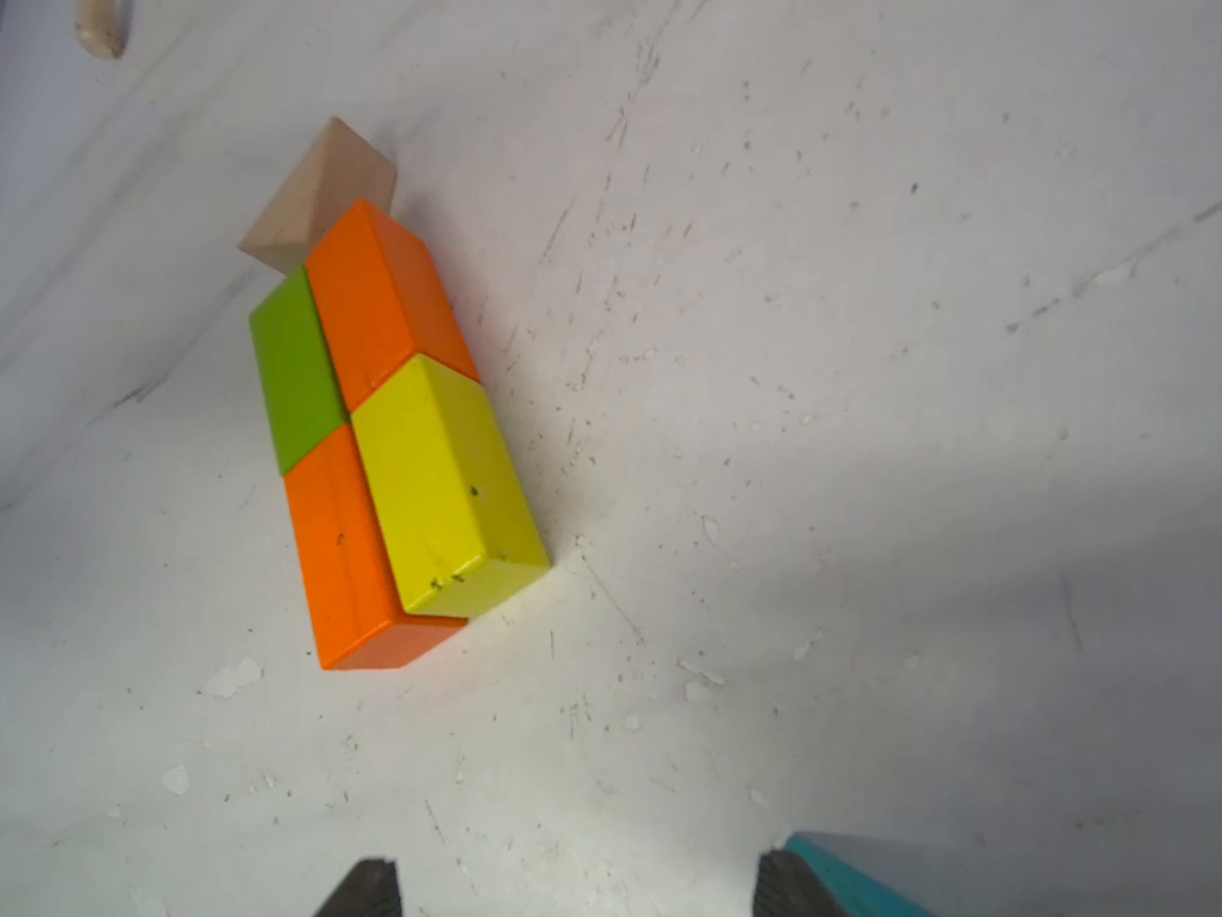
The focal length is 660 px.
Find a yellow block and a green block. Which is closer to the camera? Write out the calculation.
Yellow block: at (460, 537), depth ≈ 16.0 cm
Green block: at (304, 402), depth ≈ 20.1 cm
Compare the depths: 16.0 < 20.1
Closer: yellow block
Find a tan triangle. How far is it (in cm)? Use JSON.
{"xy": [343, 171], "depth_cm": 22.3}
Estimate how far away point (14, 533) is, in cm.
37.3
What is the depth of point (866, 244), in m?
0.151
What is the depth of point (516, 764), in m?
0.177
